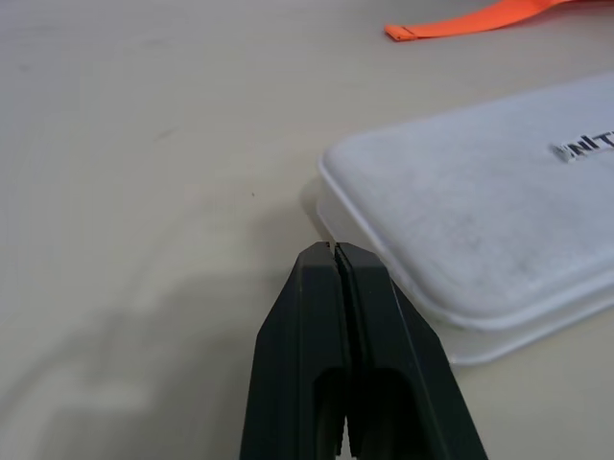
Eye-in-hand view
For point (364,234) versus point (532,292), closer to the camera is point (532,292).
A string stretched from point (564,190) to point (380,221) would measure 6 cm.
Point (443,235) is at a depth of 10 cm.
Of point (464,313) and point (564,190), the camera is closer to point (464,313).
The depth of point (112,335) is 12 cm.
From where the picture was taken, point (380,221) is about 10 cm away.
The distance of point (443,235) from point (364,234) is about 2 cm.
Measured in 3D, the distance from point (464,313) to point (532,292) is 2 cm.
